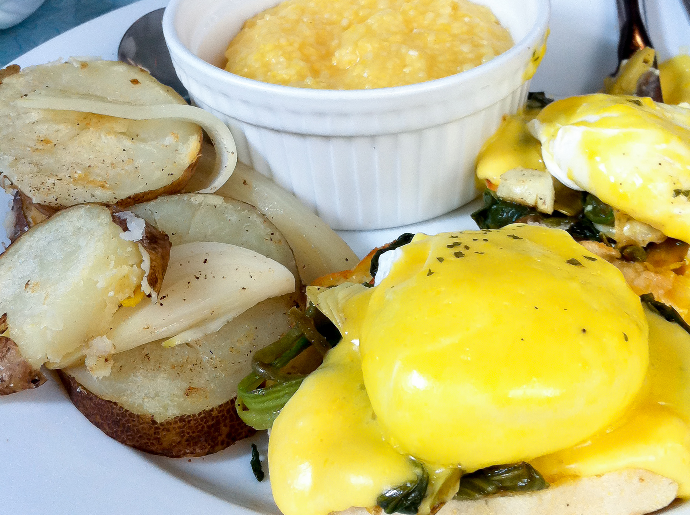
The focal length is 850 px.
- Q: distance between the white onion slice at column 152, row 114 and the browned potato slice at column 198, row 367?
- 72 millimetres.
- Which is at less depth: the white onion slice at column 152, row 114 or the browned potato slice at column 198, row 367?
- The browned potato slice.
